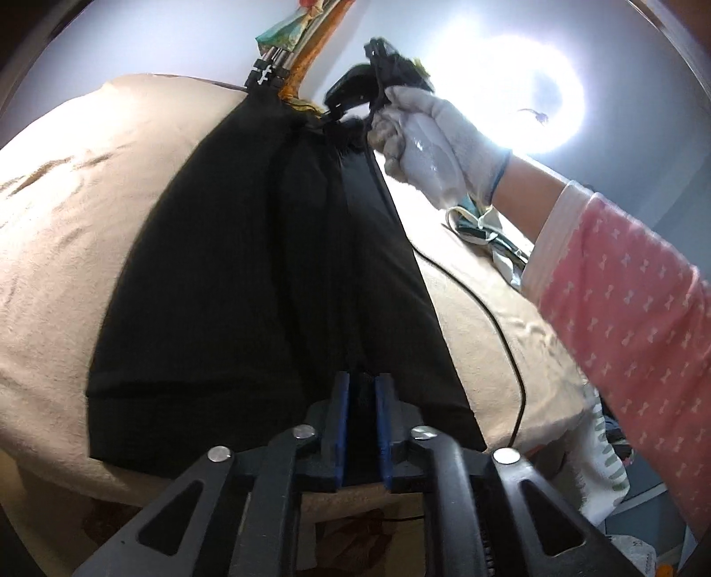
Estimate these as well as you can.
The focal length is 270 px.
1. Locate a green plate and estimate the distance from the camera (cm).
The camera can't see the green plate from here.
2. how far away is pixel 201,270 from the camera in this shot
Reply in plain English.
Pixel 201,270 sits about 13.0 centimeters away.
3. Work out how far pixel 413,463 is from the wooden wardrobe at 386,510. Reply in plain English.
I can't answer that: there isn't a wooden wardrobe in the photo.
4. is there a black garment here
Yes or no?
yes
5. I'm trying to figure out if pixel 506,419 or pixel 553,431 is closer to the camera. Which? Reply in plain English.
Pixel 506,419 is in front.
